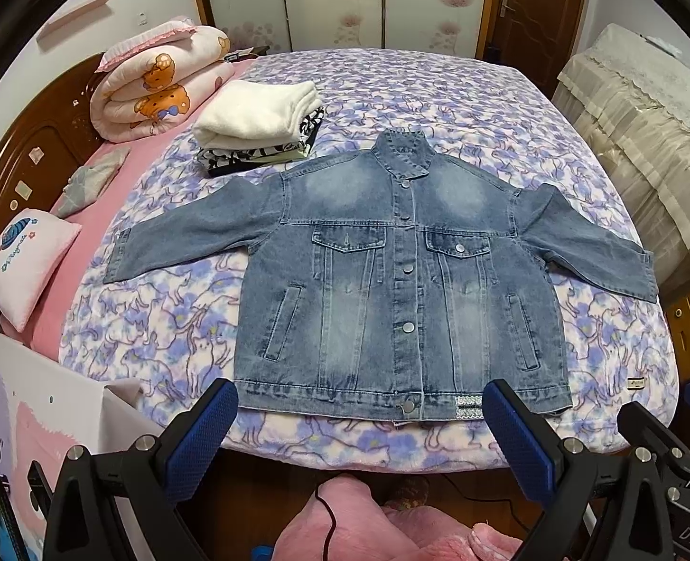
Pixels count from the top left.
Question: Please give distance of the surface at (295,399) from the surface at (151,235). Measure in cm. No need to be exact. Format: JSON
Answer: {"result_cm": 50}

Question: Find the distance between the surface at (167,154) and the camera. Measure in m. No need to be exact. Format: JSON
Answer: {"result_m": 0.74}

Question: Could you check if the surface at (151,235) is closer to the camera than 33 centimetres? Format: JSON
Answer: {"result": false}

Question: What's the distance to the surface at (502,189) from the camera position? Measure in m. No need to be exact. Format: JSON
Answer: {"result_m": 0.58}

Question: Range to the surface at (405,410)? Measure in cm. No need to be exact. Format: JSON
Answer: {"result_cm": 35}

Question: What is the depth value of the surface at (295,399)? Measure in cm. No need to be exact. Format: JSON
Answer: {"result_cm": 38}

